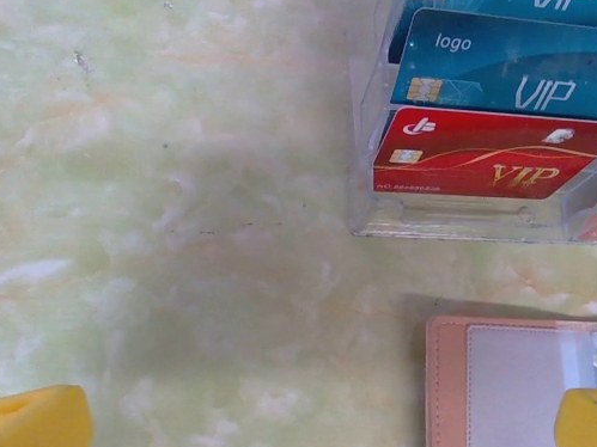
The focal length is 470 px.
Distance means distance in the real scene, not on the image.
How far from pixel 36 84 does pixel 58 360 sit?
111 millimetres

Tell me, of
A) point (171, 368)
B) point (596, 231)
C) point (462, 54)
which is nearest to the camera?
point (462, 54)

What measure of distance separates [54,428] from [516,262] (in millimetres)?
182

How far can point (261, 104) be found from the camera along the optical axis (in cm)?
20.5

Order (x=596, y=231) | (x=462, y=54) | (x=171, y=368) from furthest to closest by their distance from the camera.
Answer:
1. (x=596, y=231)
2. (x=171, y=368)
3. (x=462, y=54)

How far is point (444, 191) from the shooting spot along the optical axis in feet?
0.651

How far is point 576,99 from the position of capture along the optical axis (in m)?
0.165

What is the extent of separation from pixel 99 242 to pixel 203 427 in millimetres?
80

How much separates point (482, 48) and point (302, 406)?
5.55 inches

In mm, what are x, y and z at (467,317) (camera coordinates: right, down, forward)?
(70, 39, 192)

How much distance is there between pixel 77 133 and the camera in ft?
0.630

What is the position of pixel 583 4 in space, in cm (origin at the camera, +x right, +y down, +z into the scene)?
(9.3, -7.2, 15.1)

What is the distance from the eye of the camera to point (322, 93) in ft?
0.688

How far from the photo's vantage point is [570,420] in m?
0.084

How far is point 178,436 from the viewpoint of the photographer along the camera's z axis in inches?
6.61

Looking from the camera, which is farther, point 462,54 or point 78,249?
point 78,249

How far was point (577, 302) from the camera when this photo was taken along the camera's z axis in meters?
0.199

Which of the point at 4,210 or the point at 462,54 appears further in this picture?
the point at 4,210

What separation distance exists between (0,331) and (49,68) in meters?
0.106

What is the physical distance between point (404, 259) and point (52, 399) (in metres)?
0.143

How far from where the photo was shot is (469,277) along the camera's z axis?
0.643 ft

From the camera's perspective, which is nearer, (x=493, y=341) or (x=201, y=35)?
(x=493, y=341)

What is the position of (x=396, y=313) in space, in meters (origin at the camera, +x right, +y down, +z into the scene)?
(0.040, 0.037, 0.189)
